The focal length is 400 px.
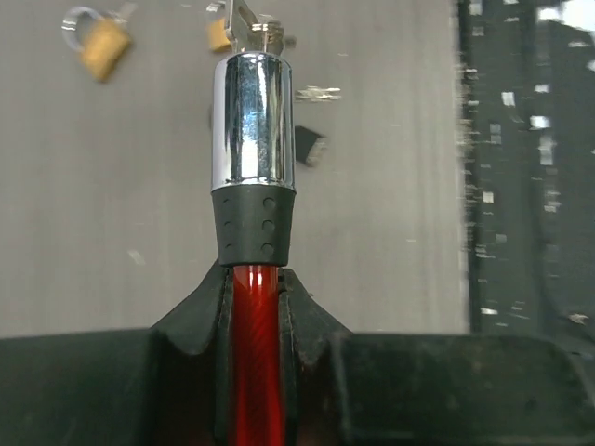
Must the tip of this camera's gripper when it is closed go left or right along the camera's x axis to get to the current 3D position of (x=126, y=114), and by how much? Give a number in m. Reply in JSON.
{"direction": "left", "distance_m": 0.203}

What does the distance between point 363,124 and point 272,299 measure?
13.38 inches

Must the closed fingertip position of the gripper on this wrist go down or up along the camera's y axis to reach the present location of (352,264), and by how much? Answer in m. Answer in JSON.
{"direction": "down", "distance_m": 0.024}

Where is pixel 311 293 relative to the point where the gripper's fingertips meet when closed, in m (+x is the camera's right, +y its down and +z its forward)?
(0.028, 0.056, 0.283)

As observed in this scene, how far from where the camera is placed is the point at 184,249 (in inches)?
18.62

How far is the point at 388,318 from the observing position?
1.351 feet

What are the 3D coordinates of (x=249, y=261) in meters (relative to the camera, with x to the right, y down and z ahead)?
(-0.013, 0.010, 0.106)

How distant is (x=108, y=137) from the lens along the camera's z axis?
502mm

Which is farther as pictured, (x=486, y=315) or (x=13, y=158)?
(x=13, y=158)

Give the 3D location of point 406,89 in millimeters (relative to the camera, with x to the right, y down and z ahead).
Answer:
(108, -132, 406)

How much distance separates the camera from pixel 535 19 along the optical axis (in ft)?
1.228

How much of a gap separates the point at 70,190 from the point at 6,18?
28.1cm

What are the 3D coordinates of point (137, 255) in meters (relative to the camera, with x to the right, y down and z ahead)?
(-0.201, 0.041, 0.491)

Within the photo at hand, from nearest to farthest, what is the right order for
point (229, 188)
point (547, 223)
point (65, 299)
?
point (229, 188)
point (547, 223)
point (65, 299)

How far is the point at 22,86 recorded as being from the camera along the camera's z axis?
54.1 centimetres

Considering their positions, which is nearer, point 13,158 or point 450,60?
point 450,60

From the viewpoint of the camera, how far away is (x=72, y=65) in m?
0.517

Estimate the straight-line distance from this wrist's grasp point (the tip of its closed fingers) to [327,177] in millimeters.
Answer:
289

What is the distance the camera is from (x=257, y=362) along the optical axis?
10.2 cm

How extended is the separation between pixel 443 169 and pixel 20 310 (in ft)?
1.915

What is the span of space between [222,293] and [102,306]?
472 millimetres

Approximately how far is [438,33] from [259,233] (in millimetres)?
375

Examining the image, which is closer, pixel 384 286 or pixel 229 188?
pixel 229 188

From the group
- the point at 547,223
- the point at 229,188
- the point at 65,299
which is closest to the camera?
the point at 229,188

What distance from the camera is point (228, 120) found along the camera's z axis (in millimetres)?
110

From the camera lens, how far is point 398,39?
408 mm

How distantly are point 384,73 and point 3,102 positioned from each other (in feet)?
1.751
